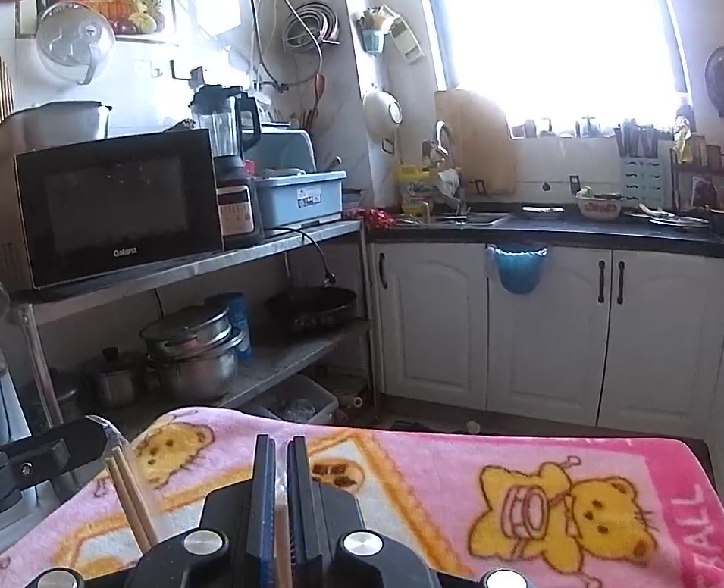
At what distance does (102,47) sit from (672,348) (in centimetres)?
187.9

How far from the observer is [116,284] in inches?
31.74

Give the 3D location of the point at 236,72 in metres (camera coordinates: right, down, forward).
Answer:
(-0.443, -0.857, 1.588)

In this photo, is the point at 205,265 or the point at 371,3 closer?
the point at 205,265

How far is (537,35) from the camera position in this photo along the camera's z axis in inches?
68.98

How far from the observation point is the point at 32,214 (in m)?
0.672

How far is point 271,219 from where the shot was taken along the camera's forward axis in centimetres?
131.3

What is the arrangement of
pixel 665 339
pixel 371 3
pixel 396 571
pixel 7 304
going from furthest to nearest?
pixel 371 3 > pixel 665 339 > pixel 7 304 > pixel 396 571

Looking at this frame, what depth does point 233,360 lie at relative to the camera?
3.624 feet

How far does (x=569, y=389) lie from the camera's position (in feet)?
4.684

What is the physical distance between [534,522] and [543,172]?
169.9cm

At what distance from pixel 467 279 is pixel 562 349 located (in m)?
0.392

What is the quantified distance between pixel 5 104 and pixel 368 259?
1.257 metres

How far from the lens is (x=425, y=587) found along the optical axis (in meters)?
0.065

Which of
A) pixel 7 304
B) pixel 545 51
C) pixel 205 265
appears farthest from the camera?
pixel 545 51

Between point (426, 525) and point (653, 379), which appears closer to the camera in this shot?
point (426, 525)

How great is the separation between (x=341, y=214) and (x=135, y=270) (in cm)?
87.8

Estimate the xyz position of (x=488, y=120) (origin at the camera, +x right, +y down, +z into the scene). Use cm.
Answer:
(56.5, -74.5, 186.8)

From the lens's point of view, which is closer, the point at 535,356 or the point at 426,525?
the point at 426,525

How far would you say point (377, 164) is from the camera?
192.8cm

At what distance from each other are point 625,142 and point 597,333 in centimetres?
85.6

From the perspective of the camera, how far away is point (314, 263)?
5.923 feet

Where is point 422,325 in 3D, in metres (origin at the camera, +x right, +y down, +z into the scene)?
(0.217, 0.109, 1.648)
